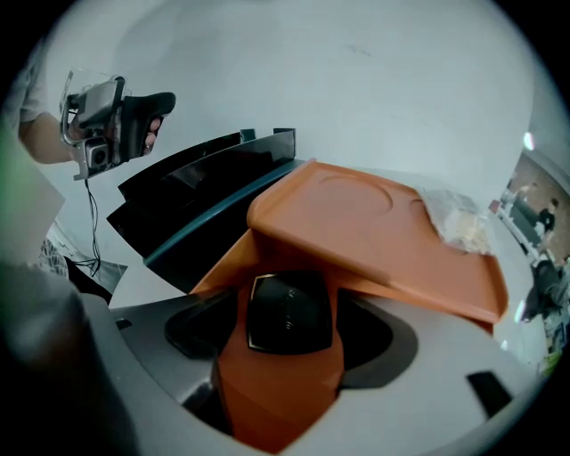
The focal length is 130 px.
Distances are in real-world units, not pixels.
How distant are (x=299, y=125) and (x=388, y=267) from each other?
34.2cm

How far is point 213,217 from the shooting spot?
11.7cm

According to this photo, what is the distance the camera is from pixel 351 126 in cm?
27.9

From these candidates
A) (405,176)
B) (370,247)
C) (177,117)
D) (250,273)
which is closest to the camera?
(370,247)

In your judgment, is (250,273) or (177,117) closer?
(250,273)

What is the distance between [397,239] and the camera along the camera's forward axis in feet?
0.279

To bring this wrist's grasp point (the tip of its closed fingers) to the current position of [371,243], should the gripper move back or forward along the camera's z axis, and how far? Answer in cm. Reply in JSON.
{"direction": "back", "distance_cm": 2.2}

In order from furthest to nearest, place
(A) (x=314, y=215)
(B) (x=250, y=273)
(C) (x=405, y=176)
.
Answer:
1. (C) (x=405, y=176)
2. (B) (x=250, y=273)
3. (A) (x=314, y=215)

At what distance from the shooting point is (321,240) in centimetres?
9.0

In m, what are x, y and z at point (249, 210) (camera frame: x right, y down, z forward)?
(-0.028, -0.011, 0.104)

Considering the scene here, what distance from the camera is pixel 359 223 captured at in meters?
0.099

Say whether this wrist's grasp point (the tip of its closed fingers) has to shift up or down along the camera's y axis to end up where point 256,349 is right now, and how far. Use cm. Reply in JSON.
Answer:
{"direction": "down", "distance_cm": 3.9}

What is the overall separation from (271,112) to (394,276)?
363 mm

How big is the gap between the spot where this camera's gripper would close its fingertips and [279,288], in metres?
0.002

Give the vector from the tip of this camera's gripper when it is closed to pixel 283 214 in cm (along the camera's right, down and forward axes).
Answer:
(0.6, -6.2, 0.5)

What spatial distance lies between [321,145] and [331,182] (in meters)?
0.234

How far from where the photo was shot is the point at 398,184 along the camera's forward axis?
0.133 meters

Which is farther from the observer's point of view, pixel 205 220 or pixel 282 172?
pixel 282 172

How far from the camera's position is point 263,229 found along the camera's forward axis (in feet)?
0.336

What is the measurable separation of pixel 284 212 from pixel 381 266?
3.22 inches

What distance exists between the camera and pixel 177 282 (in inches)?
4.30

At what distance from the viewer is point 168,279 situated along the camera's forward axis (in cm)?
10.0

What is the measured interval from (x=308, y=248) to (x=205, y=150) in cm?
23.7

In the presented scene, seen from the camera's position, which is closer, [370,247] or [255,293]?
[370,247]

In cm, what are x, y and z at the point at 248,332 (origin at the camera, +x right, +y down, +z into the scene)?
(-3.2, 9.6, 9.9)

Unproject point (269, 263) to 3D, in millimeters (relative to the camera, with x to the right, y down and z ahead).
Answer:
(-17, 42, 145)

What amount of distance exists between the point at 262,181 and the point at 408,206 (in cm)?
16.5
